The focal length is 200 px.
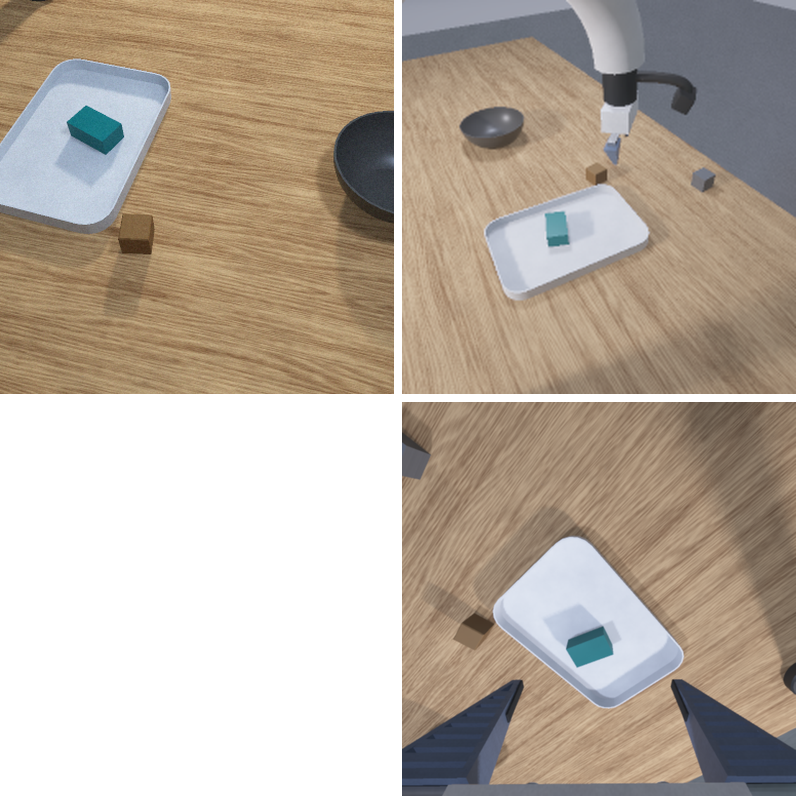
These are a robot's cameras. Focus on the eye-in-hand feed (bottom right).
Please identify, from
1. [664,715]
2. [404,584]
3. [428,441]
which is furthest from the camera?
[664,715]

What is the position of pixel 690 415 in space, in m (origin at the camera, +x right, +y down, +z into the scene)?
(0.116, -0.232, 0.255)

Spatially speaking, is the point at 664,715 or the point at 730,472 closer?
the point at 730,472

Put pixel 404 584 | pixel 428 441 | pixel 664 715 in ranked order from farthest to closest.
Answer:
1. pixel 664 715
2. pixel 404 584
3. pixel 428 441

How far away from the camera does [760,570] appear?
33.1 cm

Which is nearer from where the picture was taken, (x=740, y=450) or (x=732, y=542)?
(x=740, y=450)

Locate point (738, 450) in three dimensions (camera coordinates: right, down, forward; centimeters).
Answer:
(18.6, -19.7, 27.0)

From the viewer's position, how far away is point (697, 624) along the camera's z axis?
1.207 feet

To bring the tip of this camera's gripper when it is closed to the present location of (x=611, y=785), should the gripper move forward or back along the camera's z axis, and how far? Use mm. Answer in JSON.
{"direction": "back", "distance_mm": 53}

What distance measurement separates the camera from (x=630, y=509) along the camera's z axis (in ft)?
0.971

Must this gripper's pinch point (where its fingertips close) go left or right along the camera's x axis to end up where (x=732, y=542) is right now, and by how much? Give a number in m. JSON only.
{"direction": "right", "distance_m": 0.207}

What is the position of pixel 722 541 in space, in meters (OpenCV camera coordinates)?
(0.191, -0.089, 0.313)

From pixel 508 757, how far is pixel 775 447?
2.597 ft

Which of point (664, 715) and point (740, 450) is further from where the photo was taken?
point (664, 715)

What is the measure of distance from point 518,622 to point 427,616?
16.1cm

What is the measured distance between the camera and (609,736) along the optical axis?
480 millimetres

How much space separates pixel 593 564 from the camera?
12.71 inches

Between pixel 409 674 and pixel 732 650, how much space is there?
63.9 cm

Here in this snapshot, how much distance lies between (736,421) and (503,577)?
1.278 feet

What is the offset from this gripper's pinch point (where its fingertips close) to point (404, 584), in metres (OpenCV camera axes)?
(-0.322, -0.067, 0.233)

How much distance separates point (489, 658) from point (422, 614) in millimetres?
135

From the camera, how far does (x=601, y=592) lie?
13.39 inches

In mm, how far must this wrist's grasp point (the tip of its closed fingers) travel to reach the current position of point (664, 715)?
439

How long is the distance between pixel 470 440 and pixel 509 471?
5.7cm

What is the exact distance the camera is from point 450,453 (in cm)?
26.9

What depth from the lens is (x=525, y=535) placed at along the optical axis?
12.15 inches

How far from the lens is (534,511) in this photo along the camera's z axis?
0.296 meters
